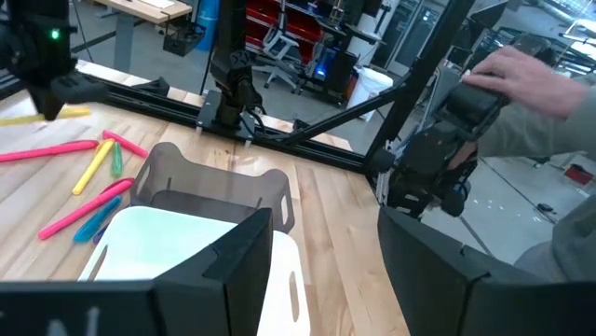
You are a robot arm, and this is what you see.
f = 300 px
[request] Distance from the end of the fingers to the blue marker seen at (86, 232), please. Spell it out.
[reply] thirty-six centimetres
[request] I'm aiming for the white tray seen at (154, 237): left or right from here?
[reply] left
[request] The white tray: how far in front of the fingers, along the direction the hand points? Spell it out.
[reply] nineteen centimetres
